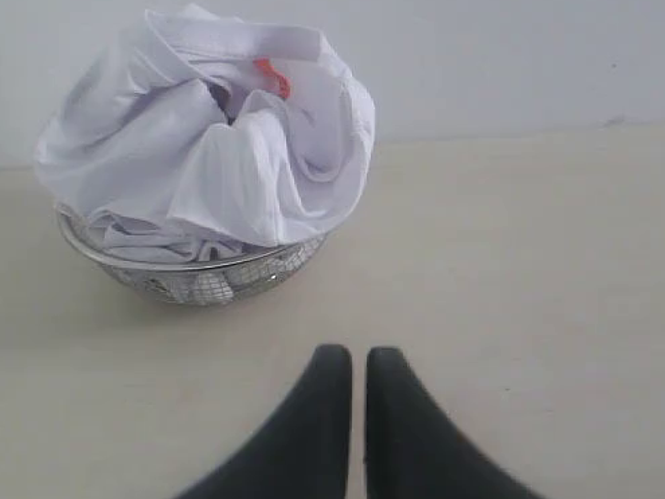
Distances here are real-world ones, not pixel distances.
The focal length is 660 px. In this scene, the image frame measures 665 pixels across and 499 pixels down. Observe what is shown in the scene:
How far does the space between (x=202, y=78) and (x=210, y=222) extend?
4.09 inches

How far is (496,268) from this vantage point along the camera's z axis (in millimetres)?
470

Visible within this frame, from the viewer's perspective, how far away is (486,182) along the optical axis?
0.586m

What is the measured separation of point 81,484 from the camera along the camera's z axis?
0.346 metres

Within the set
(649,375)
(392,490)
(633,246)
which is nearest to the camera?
(392,490)

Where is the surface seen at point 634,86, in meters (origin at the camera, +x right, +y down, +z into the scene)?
(0.313, -0.168, 0.672)

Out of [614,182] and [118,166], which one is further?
[614,182]

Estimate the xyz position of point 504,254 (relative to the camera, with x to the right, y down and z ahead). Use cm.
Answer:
(12.7, 0.4, 48.4)

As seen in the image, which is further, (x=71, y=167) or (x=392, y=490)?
(x=71, y=167)

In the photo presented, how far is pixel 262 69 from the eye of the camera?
1.467ft

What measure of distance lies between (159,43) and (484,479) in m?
0.399

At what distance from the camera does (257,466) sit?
73mm

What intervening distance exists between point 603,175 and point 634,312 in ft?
0.659

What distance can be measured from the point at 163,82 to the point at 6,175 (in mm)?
317

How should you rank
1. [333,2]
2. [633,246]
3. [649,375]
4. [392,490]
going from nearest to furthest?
[392,490], [649,375], [633,246], [333,2]

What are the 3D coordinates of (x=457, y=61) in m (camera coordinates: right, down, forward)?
(0.123, -0.185, 0.645)

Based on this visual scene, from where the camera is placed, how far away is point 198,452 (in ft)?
1.167

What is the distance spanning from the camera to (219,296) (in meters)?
0.434

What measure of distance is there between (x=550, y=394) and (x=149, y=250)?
9.97 inches

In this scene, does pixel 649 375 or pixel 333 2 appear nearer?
pixel 649 375

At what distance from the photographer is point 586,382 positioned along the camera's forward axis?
370 millimetres

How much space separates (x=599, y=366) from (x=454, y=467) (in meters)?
0.340

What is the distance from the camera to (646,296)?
43.0 cm
